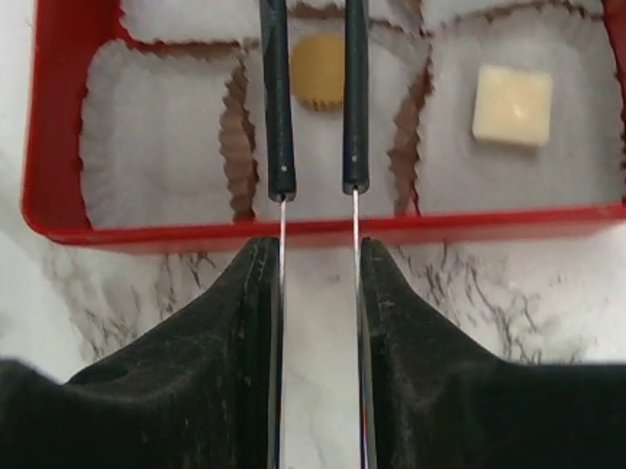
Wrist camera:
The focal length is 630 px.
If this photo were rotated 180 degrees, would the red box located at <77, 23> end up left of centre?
no
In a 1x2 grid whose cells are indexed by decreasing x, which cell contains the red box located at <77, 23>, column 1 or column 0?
column 1
